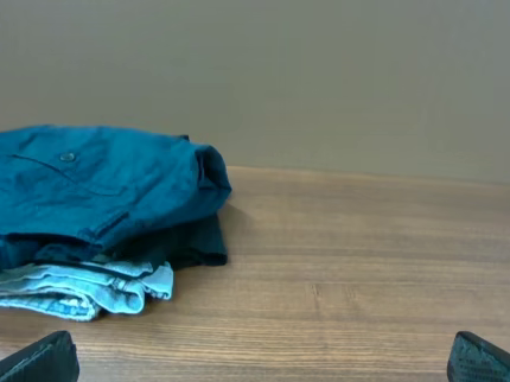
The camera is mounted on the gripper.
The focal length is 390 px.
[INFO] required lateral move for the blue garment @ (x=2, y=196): Left
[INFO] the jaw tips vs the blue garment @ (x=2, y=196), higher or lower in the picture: Lower
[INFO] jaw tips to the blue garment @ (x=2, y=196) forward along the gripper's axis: 20.8 cm
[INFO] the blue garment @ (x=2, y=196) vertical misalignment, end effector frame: 4.9 cm down
